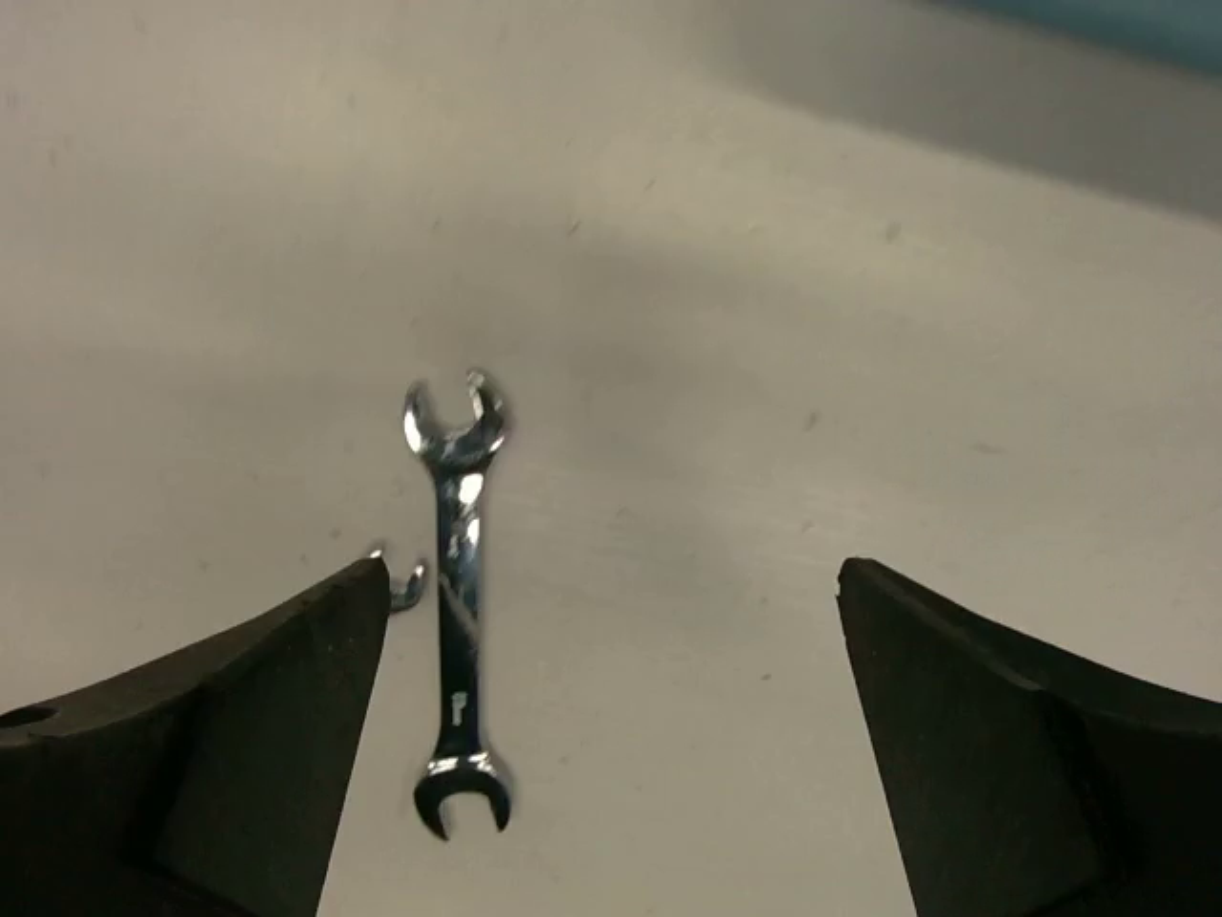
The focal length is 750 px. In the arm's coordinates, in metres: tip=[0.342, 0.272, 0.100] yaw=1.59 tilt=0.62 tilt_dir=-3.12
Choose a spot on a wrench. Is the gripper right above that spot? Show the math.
Wrench: pixel (455, 457)
Spot straight below the gripper: (614, 460)
Gap right in the picture ≈ -0.053 m
Gap up in the picture ≈ 0.002 m
Picture right, in the arm's axes = (cos(yaw), sin(yaw)) = (cos(1.59), sin(1.59)) = (-0.019, 1.000)
Picture up, in the arm's axes = (-sin(yaw), cos(yaw)) = (-1.000, -0.019)
Move = gap right · picture right + gap up · picture up = -0.053 · (-0.019, 1.000) + 0.002 · (-1.000, -0.019) = (-0.001, -0.053) m
New position = tip + move = (0.342, 0.272) + (-0.001, -0.053) = (0.341, 0.219) m
Length of the move = √((-0.001)² + (-0.053)²) = 0.053 m
Lined up (within 0.02 m)? 0.053 ≥ 0.02, so no
